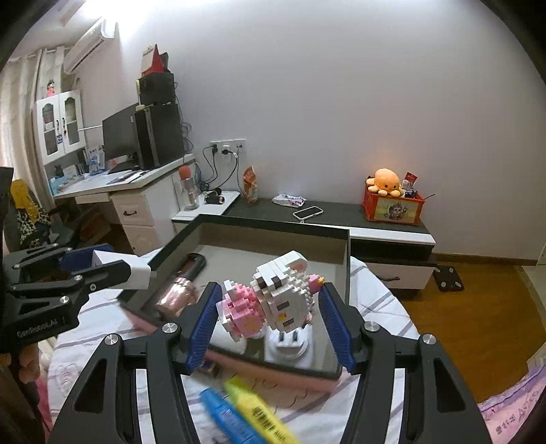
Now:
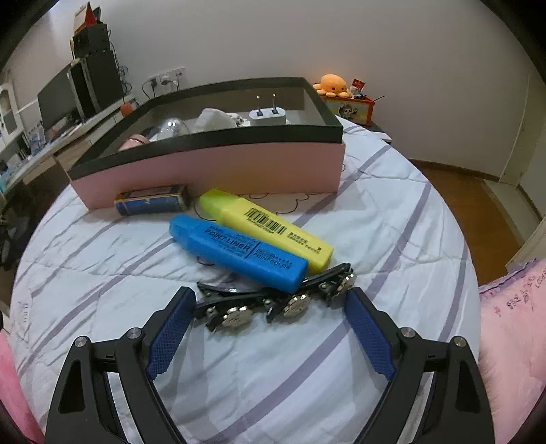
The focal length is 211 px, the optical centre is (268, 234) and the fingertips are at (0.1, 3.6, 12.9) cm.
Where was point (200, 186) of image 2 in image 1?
[227, 367]
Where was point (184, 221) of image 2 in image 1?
[211, 398]
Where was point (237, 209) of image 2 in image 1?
[248, 403]
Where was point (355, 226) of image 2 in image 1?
[327, 429]
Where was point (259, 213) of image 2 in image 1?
[261, 412]
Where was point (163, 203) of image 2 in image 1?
[198, 367]
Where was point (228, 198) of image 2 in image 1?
[245, 391]
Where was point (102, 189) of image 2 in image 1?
[146, 327]
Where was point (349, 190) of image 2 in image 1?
[342, 393]
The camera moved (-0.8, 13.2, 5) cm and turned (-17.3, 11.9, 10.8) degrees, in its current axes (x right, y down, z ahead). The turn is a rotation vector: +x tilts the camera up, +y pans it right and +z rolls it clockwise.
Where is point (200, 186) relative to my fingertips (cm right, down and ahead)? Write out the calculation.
Same point in image 1: (227, 367)
Lens distortion: too large to triangulate
Depth by eye ≈ 16.6 cm
Right of the camera ≈ -5.7 cm
Down from the camera ≈ -4.0 cm
From the fingertips = (right, down, depth) − fingertips = (-5.7, -4.0, 16.6) − (0.1, 3.6, 12.9) = (-5.8, -7.6, 3.7) cm
Between the fingers? no
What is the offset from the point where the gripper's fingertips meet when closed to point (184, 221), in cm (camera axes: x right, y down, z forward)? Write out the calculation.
Same point in image 1: (211, 398)
Lens distortion: too large to triangulate
Depth by eye ≈ 13.7 cm
Right of the camera ≈ -5.8 cm
Down from the camera ≈ -0.8 cm
From the fingertips = (right, down, depth) − fingertips = (-5.8, -0.8, 13.7) − (0.1, 3.6, 12.9) = (-5.9, -4.4, 0.8) cm
Between the fingers? no
